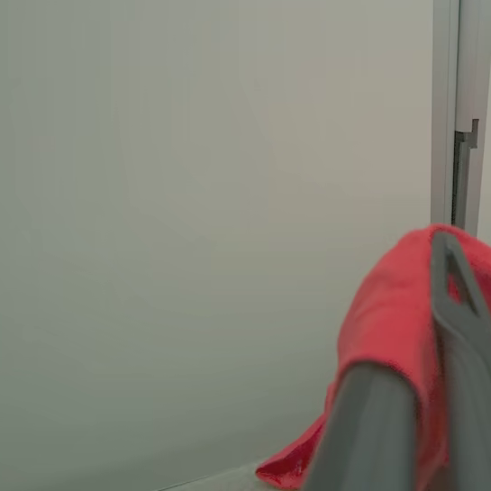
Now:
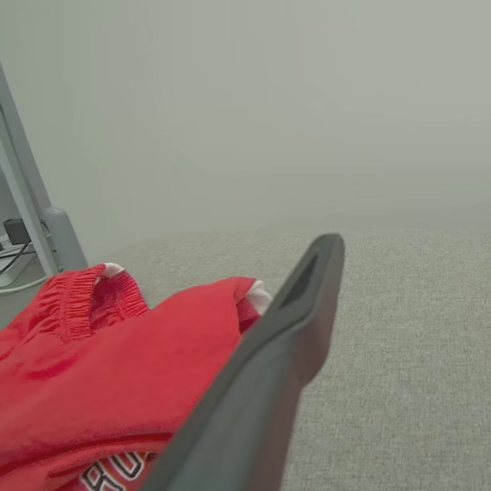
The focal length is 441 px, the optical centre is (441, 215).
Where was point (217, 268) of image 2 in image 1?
out of view
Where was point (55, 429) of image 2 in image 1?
out of view
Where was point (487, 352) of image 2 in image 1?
out of view
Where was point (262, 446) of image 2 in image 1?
on the gripper
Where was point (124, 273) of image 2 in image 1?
out of view
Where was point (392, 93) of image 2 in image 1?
[100, 215]
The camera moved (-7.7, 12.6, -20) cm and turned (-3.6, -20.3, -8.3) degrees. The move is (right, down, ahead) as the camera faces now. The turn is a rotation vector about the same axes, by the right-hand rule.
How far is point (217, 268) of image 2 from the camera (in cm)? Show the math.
In image 1: out of view, so can't triangulate
Depth ≈ 39.4 cm
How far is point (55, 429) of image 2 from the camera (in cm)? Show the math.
In image 1: out of view, so can't triangulate
Depth ≈ 17.6 cm
